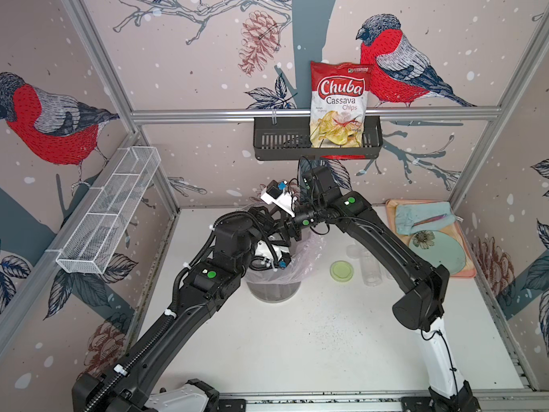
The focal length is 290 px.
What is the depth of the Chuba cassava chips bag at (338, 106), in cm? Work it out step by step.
Edges: (310, 105), (366, 106)
Physical span ≈ 16.8 cm
Span in pixels = √((366 - 310)² + (106 - 105)²) = 56 px
Depth = focal length · physical span / span in pixels = 290 · 16.8 / 56 = 87.0 cm
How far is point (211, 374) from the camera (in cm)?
82.2
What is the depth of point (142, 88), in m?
0.915
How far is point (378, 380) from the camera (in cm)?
81.6
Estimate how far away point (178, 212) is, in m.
1.268
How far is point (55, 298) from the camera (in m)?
0.680
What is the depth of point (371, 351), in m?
0.853
